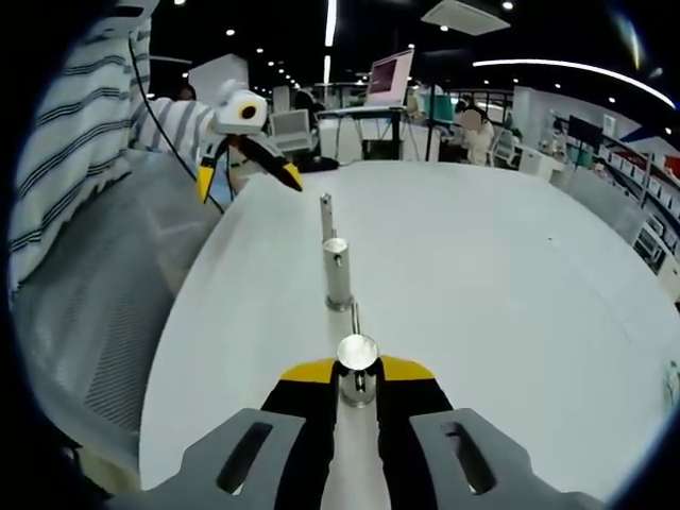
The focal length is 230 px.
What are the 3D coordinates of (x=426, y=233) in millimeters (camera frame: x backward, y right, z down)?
(-305, 107, -37)

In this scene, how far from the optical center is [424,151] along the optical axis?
186.5 centimetres

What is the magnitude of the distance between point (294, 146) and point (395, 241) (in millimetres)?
2622

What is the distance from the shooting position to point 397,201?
15.45 inches

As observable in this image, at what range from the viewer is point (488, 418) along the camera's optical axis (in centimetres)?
10.9

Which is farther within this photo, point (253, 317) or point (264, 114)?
point (264, 114)

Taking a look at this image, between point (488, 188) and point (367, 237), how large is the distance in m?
0.414

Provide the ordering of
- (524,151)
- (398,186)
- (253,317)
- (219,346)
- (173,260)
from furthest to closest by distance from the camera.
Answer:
1. (524,151)
2. (398,186)
3. (173,260)
4. (253,317)
5. (219,346)

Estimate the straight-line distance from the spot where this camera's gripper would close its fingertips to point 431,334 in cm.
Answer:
8.2

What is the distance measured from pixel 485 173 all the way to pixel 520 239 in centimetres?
43.1

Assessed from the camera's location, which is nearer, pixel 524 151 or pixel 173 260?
pixel 173 260

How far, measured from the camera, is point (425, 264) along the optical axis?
9.87 inches

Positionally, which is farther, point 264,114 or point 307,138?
point 307,138

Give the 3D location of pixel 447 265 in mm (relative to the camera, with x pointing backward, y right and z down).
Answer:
(-249, 114, 7)

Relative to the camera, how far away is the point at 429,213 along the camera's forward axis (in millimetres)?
355

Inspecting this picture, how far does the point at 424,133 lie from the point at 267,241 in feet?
6.591

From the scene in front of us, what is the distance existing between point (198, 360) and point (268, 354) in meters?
0.069

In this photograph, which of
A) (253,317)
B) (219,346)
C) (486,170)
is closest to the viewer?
(219,346)

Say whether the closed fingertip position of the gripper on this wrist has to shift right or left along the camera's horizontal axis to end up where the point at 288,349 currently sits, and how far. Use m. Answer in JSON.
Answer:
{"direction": "left", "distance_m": 0.055}

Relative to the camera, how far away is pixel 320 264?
0.832 ft

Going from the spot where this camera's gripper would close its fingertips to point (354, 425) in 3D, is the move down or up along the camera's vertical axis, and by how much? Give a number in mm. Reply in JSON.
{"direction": "down", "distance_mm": 48}

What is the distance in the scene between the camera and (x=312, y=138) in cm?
241.9

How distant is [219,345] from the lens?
0.165m

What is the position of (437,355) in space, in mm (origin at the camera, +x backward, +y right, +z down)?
(-159, 69, 77)

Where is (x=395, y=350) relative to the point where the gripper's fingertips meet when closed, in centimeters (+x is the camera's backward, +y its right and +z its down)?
(-4.1, 3.1, 1.0)

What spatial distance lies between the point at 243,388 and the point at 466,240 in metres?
0.316

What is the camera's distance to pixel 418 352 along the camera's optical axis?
0.537 feet
